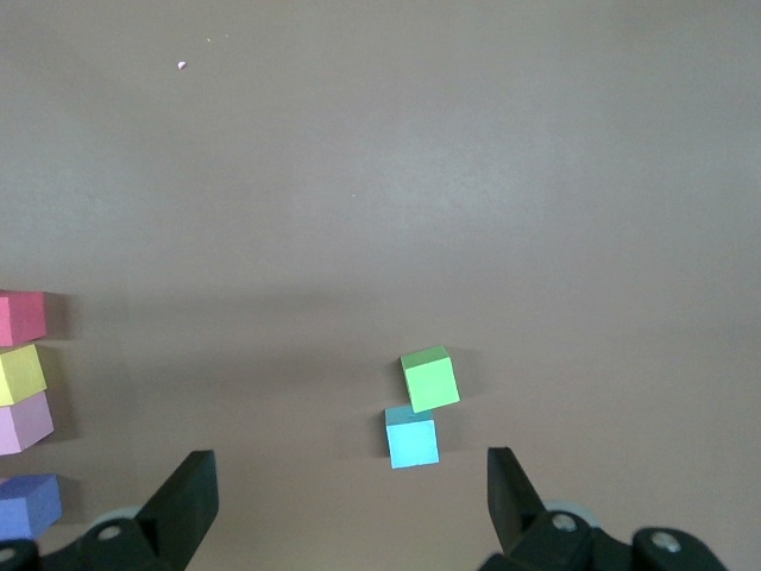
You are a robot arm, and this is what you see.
<question>narrower than 13 cm, the light blue block at (x=410, y=431)?</question>
<answer>yes</answer>
<question>Can you estimate how wide the green cube actually is in cm?</question>
<answer>6.1 cm</answer>
<question>what is distance of the red block at (x=21, y=308) to the camera
Measure in cm.</question>
<answer>56.3 cm</answer>
